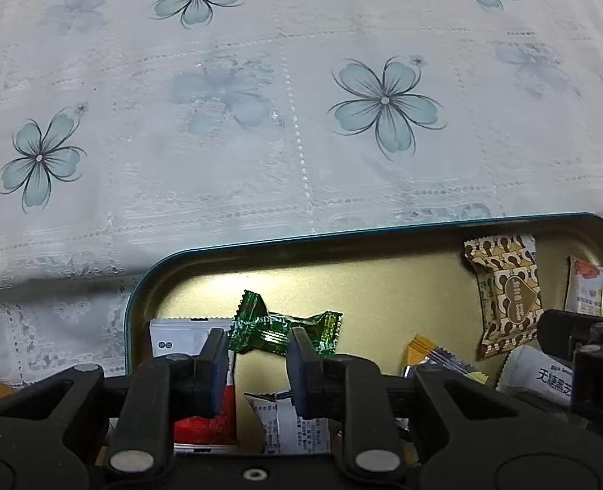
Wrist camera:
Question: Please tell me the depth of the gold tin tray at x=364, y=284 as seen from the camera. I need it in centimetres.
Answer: Around 24 cm

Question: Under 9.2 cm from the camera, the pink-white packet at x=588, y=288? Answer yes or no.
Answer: No

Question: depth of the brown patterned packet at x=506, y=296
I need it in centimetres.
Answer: Around 22 cm

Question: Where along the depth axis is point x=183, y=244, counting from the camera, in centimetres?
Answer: Around 25 cm

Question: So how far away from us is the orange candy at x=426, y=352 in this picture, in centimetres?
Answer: Around 21 cm

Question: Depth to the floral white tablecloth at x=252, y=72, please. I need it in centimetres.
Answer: Around 28 cm

